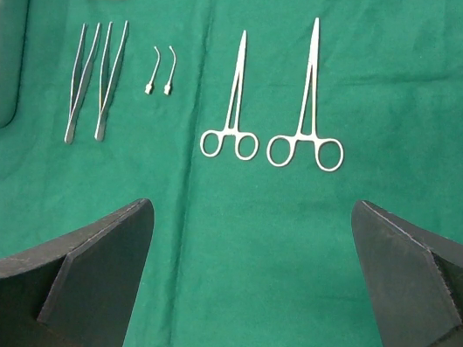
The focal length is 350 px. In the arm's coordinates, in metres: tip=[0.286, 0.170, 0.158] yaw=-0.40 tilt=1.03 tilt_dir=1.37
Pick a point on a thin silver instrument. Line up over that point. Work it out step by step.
Thin silver instrument: pixel (311, 137)
Going straight down, the gripper lands at: (302, 203)
Gap right in the picture ≈ 0.009 m
Gap up in the picture ≈ 0.057 m
Picture right, in the arm's axes = (cos(yaw), sin(yaw)) = (cos(-0.40), sin(-0.40)) = (0.921, -0.389)
Picture up, in the arm's axes = (-sin(yaw), cos(yaw)) = (0.389, 0.921)
Move = gap right · picture right + gap up · picture up = 0.009 · (0.921, -0.389) + 0.057 · (0.389, 0.921) = (0.030, 0.049) m
Target = tip + move = (0.286, 0.170) + (0.030, 0.049) = (0.316, 0.219) m
Distance to move = √(0.030² + 0.049²) = 0.057 m
Already lined up (within 0.02 m)? 0.057 ≥ 0.02, so no
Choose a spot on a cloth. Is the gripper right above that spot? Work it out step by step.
Cloth: pixel (252, 284)
Going straight down, the gripper lands at: (302, 203)
Gap right in the picture ≈ -0.044 m
Gap up in the picture ≈ -0.072 m
Picture right, in the arm's axes = (cos(yaw), sin(yaw)) = (cos(-0.40), sin(-0.40)) = (0.921, -0.389)
Picture up, in the arm's axes = (-sin(yaw), cos(yaw)) = (0.389, 0.921)
Move = gap right · picture right + gap up · picture up = -0.044 · (0.921, -0.389) + (-0.072) · (0.389, 0.921) = (-0.069, -0.049) m
Target = tip + move = (0.286, 0.170) + (-0.069, -0.049) = (0.217, 0.121) m
Distance to move = √((-0.069)² + (-0.049)²) = 0.085 m
Lined up (within 0.02 m)? 0.085 ≥ 0.02, so no
